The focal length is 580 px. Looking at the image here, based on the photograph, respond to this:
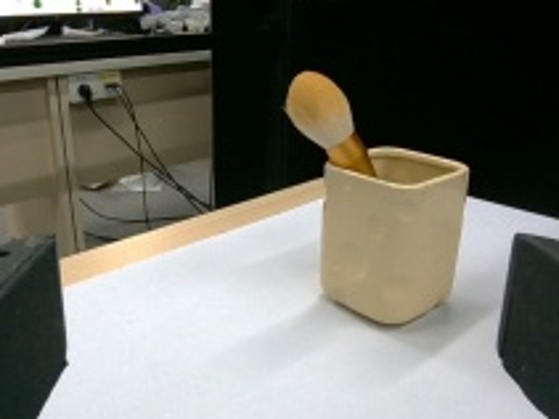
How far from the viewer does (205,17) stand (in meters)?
1.994

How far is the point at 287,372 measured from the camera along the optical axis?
0.370m

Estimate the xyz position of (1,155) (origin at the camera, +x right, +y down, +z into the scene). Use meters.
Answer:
(-0.766, -0.151, 1.534)

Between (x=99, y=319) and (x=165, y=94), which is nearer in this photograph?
(x=99, y=319)

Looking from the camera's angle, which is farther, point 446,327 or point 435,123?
point 435,123

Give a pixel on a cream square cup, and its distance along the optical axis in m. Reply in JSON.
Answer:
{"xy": [393, 232], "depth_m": 0.391}

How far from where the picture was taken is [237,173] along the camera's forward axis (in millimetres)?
1662

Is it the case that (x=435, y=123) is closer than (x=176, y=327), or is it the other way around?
(x=176, y=327)

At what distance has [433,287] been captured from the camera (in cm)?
42.5

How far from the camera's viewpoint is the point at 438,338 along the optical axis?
411mm

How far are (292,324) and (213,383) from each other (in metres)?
0.087

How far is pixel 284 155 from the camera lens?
1595mm

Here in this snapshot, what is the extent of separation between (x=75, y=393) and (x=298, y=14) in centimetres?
127.0

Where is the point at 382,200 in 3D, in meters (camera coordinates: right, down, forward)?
(0.068, -0.006, 0.388)

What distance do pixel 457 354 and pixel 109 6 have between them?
5.923 ft

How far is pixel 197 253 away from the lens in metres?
0.537

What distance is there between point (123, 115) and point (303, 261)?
135.0cm

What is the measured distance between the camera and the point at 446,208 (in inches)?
15.93
